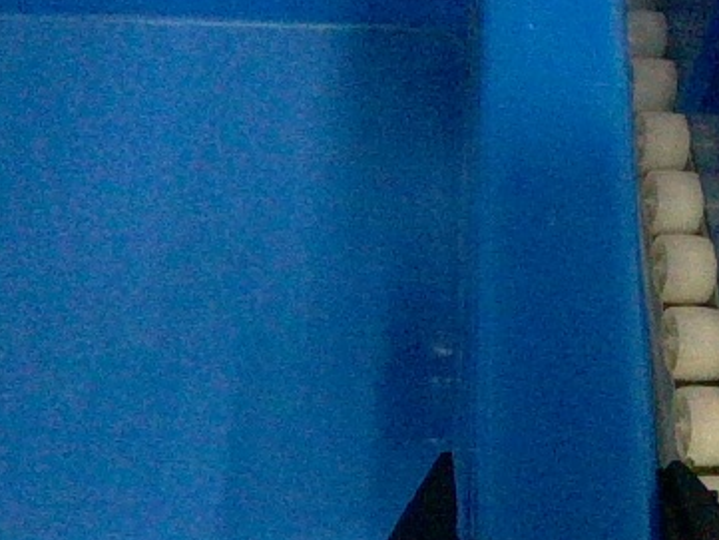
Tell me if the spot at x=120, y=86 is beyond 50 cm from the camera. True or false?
False.
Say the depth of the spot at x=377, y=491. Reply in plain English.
From where the picture was taken, the spot at x=377, y=491 is about 22.1 cm away.
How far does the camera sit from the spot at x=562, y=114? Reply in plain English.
The distance between the lens and the spot at x=562, y=114 is 8.1 cm.
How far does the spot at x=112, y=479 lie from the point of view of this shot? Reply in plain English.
The distance from the camera to the spot at x=112, y=479 is 23.2 cm.
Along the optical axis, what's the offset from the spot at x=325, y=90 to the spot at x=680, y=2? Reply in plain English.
Relative to the spot at x=325, y=90, the spot at x=680, y=2 is further back by 7.4 cm.
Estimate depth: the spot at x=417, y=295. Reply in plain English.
Along the camera's viewing axis, the spot at x=417, y=295 is 24.9 cm out.
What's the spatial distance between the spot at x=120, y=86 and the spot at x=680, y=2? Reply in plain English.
The distance of the spot at x=120, y=86 from the spot at x=680, y=2 is about 23.9 cm.
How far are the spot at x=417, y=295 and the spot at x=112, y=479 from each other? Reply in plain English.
Straight-line distance, the spot at x=417, y=295 to the spot at x=112, y=479: 10.1 cm.
